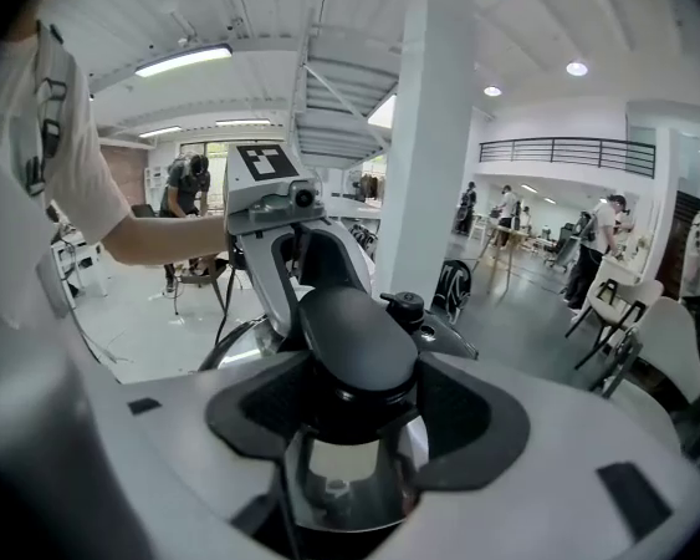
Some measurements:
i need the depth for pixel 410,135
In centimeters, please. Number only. 52.6
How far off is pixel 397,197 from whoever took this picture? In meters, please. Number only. 0.666
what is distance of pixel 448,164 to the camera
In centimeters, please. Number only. 57.0
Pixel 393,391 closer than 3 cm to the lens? no
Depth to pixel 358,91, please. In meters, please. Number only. 0.937
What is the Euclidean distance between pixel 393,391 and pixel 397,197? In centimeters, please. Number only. 71.4
